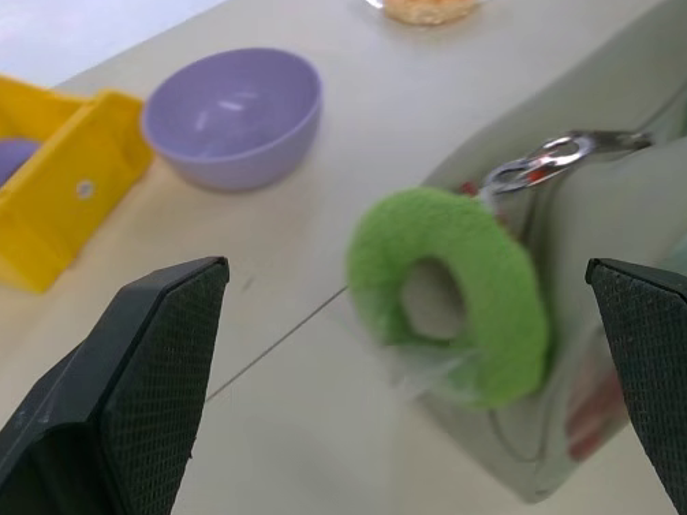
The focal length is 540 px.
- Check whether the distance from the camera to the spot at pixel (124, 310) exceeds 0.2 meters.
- no
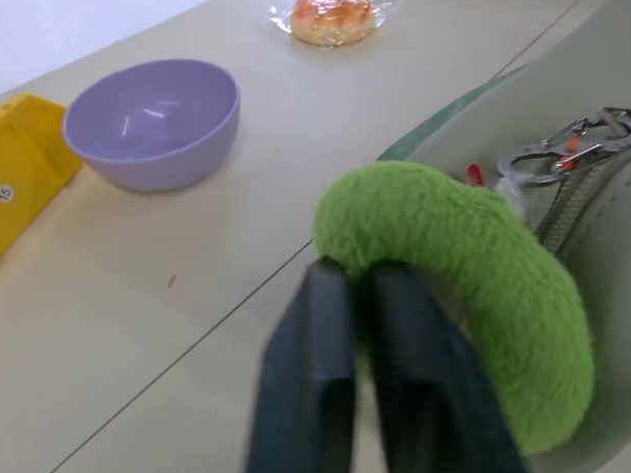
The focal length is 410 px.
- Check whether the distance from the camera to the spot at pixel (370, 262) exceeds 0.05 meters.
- yes
